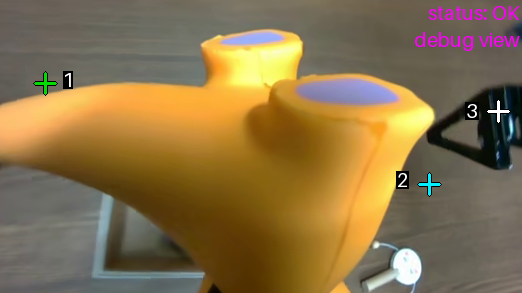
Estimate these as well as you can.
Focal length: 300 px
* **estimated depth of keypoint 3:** 228 mm
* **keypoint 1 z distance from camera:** 388 mm
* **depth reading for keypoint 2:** 482 mm
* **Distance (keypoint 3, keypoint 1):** 489 mm
